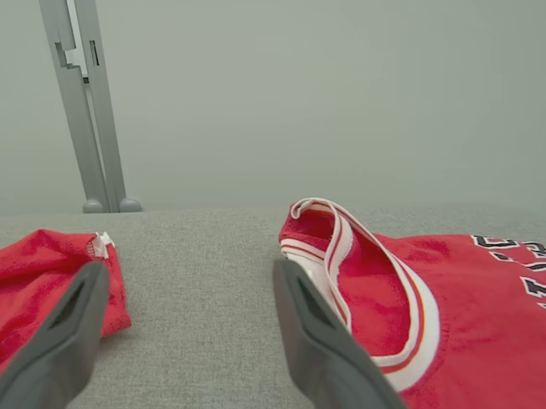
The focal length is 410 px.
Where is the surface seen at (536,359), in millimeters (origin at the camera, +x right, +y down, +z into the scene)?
(134, 81, 240)

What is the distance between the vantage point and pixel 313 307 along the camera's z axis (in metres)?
0.095

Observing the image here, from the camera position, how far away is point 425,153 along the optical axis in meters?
0.740

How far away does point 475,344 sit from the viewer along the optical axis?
243mm

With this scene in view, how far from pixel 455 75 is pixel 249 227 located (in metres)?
0.459

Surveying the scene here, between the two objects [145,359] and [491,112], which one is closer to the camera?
[145,359]

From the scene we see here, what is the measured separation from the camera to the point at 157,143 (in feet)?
2.198

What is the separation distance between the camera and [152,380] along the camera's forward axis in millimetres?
221

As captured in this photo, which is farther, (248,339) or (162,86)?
(162,86)

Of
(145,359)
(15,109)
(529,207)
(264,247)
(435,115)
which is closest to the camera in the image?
(145,359)

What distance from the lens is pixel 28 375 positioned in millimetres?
62

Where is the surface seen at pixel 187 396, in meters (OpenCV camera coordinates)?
(-0.046, 0.106, 0.215)

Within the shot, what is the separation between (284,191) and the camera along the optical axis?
739 millimetres

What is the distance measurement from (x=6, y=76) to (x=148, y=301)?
1.718 feet

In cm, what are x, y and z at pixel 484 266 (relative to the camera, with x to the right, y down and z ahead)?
(13.5, 4.2, 30.5)

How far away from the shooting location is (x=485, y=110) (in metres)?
0.720

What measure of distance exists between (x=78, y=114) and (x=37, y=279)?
0.444 m

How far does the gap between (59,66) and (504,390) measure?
0.648 meters

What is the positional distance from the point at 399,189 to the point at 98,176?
1.695ft

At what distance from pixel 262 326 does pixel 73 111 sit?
531 millimetres

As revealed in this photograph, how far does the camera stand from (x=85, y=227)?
14.80 inches

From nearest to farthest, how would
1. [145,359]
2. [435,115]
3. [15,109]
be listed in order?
[145,359] → [15,109] → [435,115]
